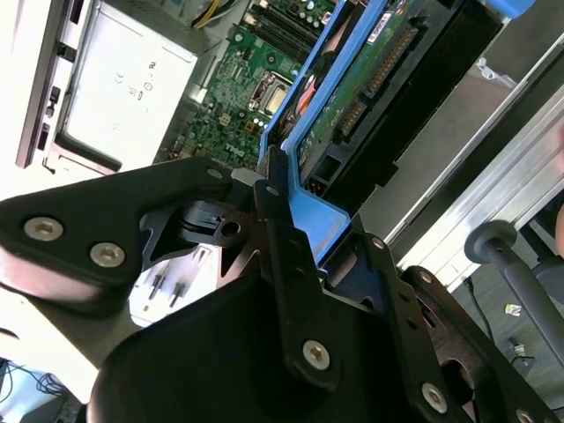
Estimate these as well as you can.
### What is the depth value of the spot at pixel column 212, row 202?
106 millimeters

### how far away is the spot at pixel column 212, row 202 from the spot at pixel column 181, row 375
56 millimeters

### depth of the spot at pixel column 181, row 224
104 millimeters

### What is the distance between the camera and the spot at pixel column 181, row 375?
59 millimeters

